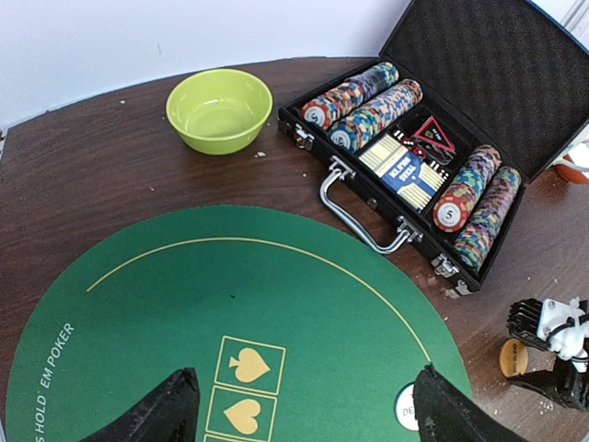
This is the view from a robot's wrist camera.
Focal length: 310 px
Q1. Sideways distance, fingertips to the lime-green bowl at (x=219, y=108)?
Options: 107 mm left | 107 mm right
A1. 107 mm left

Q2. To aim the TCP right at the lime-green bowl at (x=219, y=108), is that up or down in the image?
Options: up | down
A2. up

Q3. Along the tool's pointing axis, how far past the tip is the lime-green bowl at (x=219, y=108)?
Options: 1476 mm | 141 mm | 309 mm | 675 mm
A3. 309 mm

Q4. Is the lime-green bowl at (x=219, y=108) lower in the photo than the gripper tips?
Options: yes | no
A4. no

